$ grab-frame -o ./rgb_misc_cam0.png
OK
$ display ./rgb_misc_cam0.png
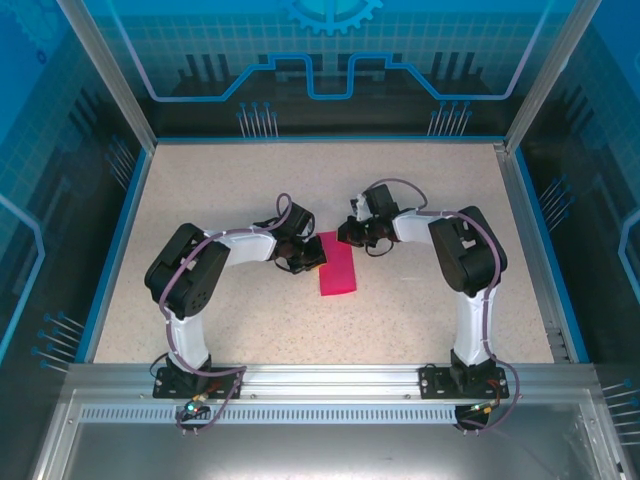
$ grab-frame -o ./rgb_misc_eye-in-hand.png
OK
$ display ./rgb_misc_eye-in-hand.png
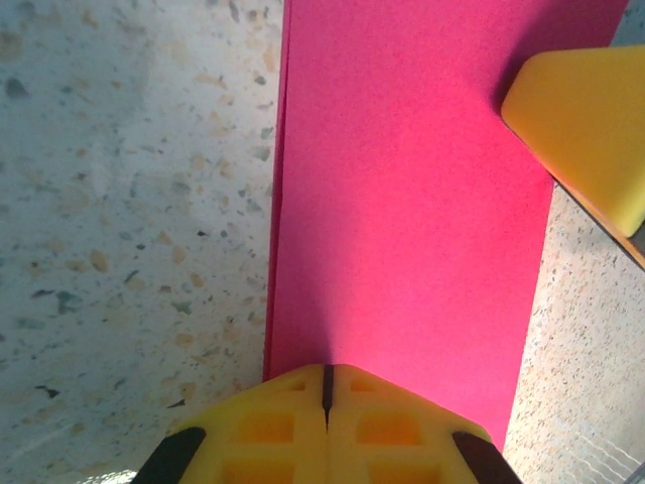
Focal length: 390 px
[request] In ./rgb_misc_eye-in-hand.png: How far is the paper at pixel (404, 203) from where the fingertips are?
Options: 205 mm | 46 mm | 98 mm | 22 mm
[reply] 46 mm
